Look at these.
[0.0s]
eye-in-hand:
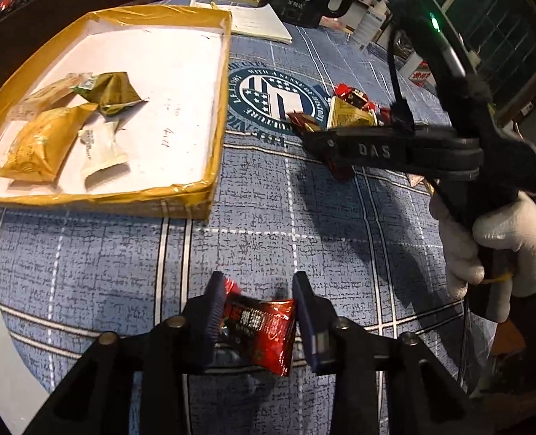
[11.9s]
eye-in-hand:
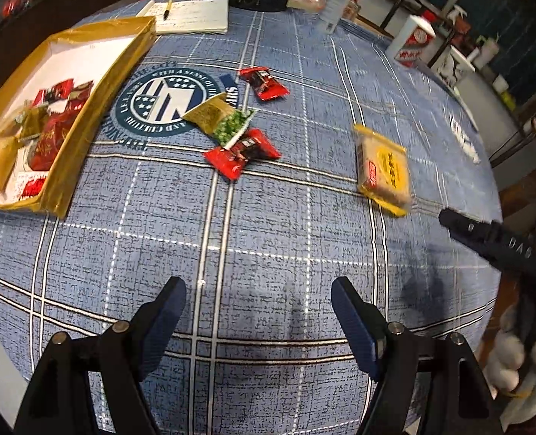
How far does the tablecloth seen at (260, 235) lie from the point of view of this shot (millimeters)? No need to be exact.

184 mm

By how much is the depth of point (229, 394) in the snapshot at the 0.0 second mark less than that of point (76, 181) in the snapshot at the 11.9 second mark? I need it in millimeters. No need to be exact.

54 mm

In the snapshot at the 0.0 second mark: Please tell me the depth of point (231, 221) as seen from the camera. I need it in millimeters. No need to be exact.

146 mm

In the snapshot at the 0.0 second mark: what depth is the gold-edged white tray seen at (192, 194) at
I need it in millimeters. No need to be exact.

102 mm

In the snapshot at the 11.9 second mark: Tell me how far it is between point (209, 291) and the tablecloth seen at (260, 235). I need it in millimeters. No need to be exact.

58 mm

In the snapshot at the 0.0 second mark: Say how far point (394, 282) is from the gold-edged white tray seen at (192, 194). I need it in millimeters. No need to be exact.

169 mm

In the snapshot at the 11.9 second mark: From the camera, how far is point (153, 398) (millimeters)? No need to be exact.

118 mm

